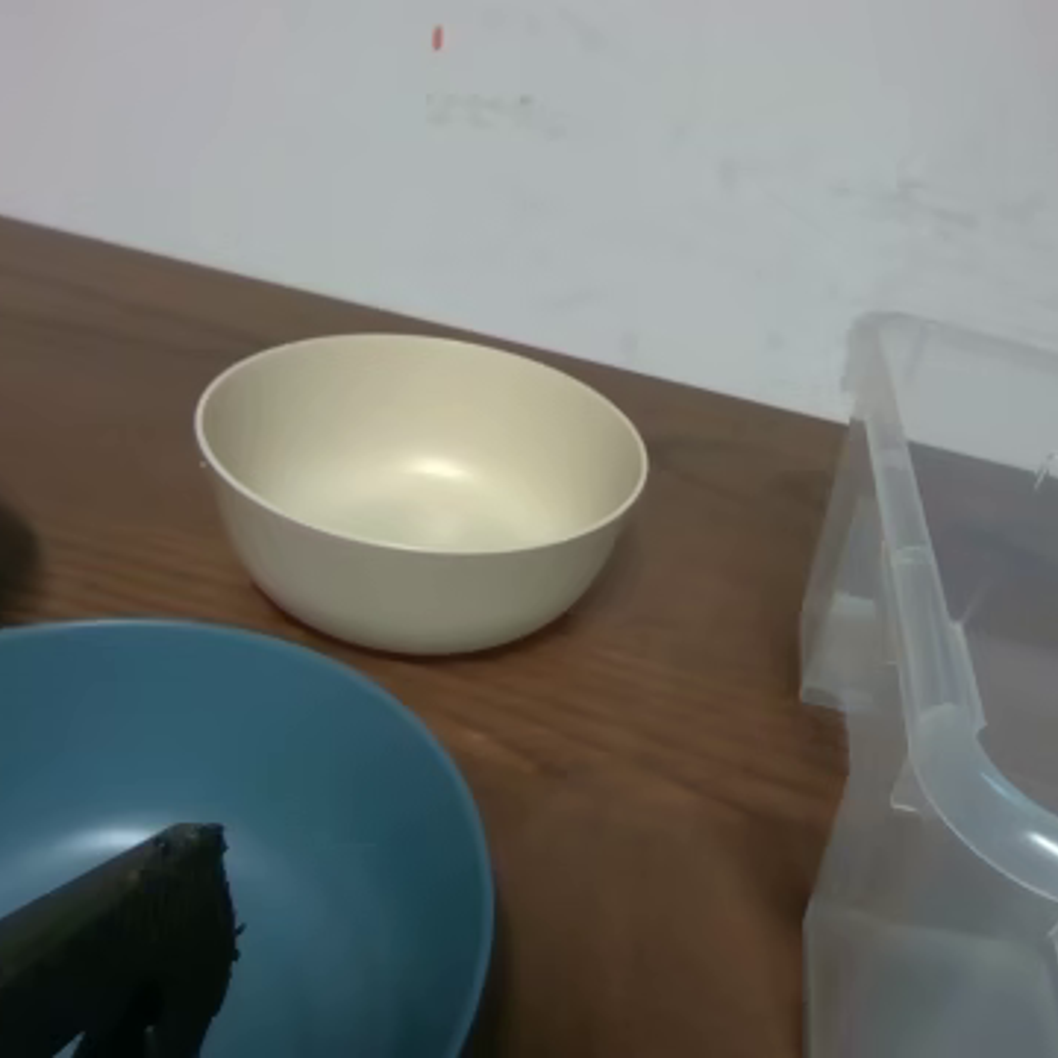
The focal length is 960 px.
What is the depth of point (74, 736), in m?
0.257
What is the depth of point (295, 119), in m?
0.555
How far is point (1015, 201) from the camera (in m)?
0.532
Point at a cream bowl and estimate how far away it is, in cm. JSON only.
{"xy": [430, 471], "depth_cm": 43.9}
